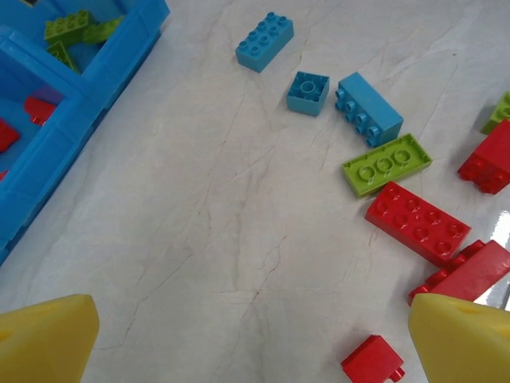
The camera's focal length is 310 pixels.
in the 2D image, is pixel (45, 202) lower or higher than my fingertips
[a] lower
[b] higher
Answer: [b]
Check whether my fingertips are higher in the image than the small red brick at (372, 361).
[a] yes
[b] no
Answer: [a]
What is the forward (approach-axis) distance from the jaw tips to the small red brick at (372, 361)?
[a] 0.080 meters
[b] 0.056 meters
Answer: [b]
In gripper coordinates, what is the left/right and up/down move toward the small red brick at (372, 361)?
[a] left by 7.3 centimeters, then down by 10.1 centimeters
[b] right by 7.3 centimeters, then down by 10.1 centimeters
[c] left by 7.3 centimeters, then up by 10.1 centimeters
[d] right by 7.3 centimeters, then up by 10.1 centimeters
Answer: [b]
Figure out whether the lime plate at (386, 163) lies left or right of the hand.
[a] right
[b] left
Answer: [a]
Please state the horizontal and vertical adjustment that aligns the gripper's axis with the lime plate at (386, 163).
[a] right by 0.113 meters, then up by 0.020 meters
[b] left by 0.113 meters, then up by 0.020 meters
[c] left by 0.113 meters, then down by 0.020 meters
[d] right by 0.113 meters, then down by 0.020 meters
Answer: [d]
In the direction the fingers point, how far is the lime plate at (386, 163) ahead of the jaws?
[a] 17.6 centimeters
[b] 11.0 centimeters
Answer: [a]
